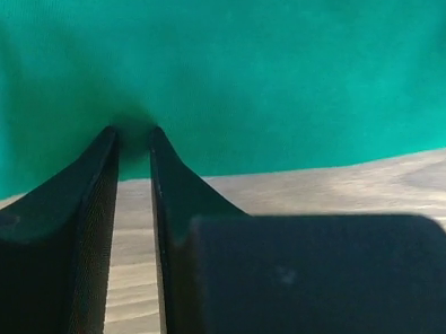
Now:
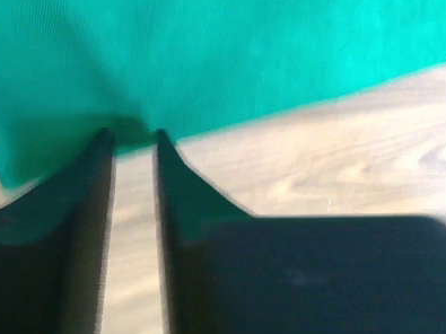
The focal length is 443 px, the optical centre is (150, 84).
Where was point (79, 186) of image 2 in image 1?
on the gripper
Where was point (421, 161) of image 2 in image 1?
hidden
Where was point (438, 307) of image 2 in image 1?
on the gripper
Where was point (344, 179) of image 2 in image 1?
hidden
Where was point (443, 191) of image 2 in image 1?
out of view
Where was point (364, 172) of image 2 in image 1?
hidden
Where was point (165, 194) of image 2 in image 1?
on the gripper
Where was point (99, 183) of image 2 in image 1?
on the gripper
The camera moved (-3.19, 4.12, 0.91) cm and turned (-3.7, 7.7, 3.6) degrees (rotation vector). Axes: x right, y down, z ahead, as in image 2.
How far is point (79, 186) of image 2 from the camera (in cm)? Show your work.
In image 1: it moves with the camera, so can't triangulate
Depth ≈ 9.3 cm
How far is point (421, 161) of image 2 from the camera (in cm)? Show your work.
In image 1: hidden, so can't triangulate
Depth ≈ 25.3 cm
